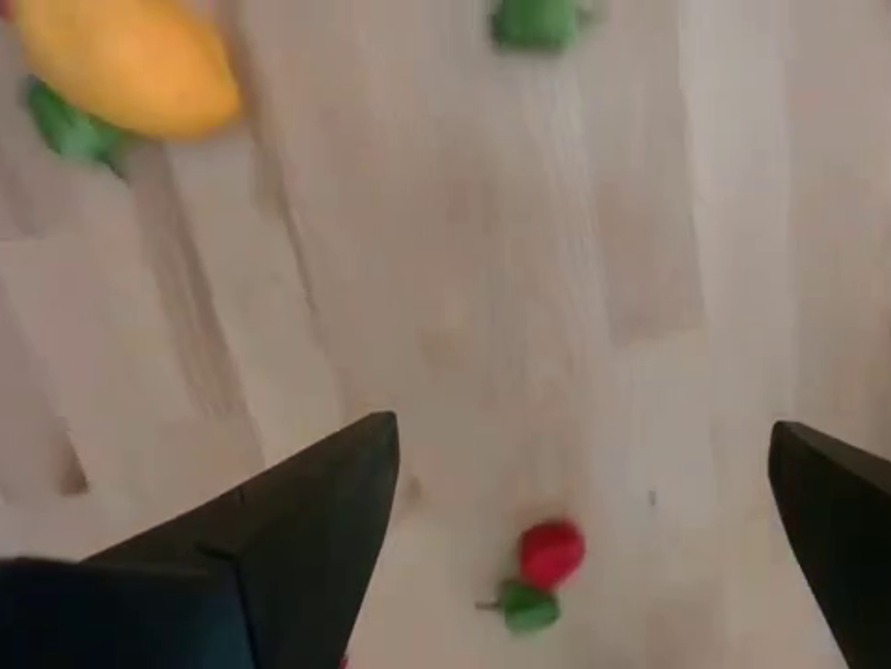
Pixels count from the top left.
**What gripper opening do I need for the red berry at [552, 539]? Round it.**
0.03 metres

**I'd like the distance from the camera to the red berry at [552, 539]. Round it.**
0.32 metres

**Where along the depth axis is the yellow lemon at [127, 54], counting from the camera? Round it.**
0.21 metres

